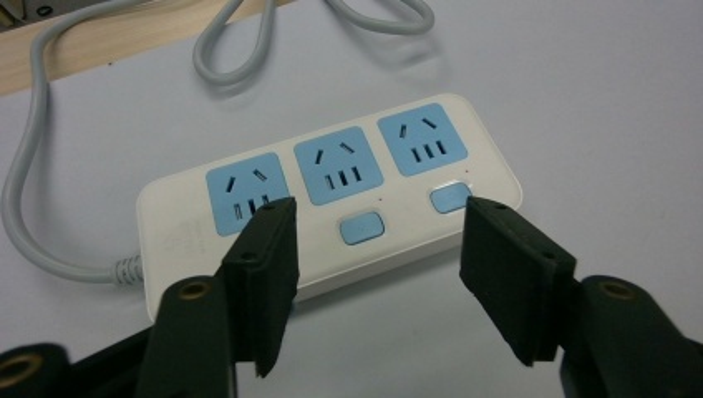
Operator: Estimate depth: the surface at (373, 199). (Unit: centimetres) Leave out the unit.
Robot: 15.9
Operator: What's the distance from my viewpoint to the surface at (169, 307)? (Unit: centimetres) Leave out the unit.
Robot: 6.4
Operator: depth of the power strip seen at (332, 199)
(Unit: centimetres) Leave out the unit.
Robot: 15.9
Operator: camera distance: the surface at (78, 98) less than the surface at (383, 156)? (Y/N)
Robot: N
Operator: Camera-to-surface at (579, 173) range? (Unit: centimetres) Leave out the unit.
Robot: 19.7
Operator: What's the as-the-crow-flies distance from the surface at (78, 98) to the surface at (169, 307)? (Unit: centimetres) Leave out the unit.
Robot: 23.0
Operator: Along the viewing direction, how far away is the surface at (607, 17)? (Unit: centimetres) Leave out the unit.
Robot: 24.9
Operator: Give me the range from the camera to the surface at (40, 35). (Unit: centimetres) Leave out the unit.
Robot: 26.7
